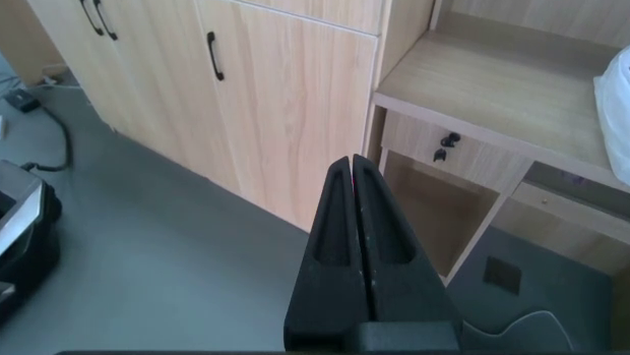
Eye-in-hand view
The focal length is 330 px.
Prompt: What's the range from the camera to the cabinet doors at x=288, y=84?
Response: About 689 mm.

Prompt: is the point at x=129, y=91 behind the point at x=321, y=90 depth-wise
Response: Yes.

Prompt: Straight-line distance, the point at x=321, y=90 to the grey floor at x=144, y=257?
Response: About 770 mm.

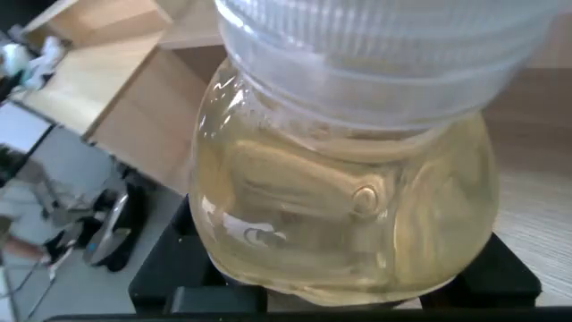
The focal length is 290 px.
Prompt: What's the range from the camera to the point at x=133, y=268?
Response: About 1602 mm.

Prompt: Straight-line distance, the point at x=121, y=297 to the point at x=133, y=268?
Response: About 152 mm.

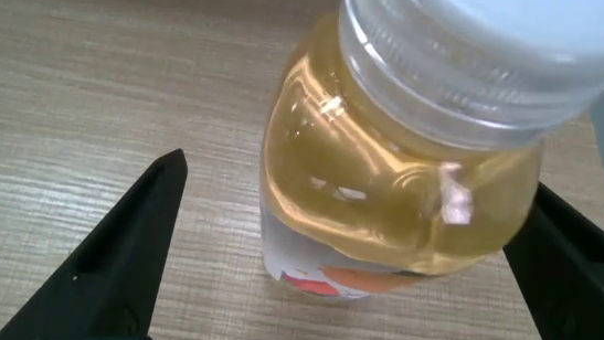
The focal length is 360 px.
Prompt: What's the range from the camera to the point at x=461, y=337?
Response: About 187 mm.

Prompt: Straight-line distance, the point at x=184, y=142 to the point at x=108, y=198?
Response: About 53 mm.

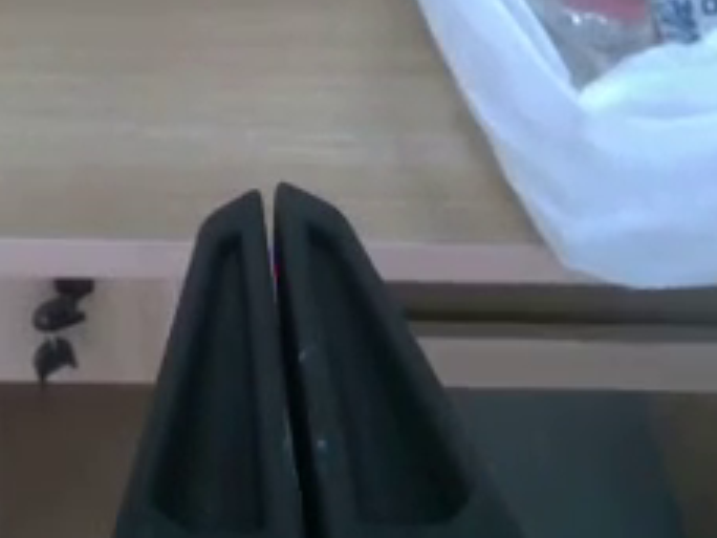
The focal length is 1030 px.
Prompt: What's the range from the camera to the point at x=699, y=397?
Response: About 1068 mm.

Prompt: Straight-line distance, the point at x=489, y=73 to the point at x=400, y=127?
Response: About 79 mm.

